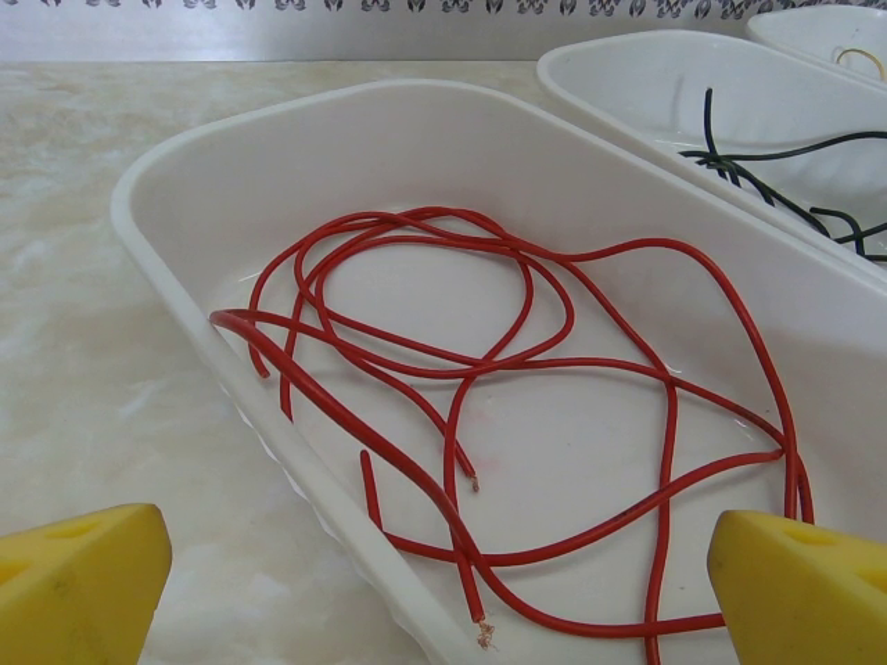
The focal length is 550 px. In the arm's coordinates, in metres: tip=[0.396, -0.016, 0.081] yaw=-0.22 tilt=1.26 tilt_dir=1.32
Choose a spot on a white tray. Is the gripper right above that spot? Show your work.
White tray: pixel (211, 204)
Where the gripper would land: (413, 651)
Offset right in the picture ≈ -0.080 m
Offset up in the picture ≈ 0.129 m
Picture right, in the arm's axes = (cos(yaw), sin(yaw)) = (cos(-0.22), sin(-0.22)) = (0.976, -0.218)
Picture up, in the arm's axes = (-sin(yaw), cos(yaw)) = (0.218, 0.976)
Move = offset right × picture right + offset up × picture up = -0.080 × (0.976, -0.218) + 0.129 × (0.218, 0.976) = (-0.050, 0.143) m
New position = tip + move = (0.396, -0.016) + (-0.050, 0.143) = (0.346, 0.127) m
Length of the move = √((-0.050)² + 0.143²) = 0.151 m
Lined up (within 0.02 m)? 0.151 ≥ 0.02, so no
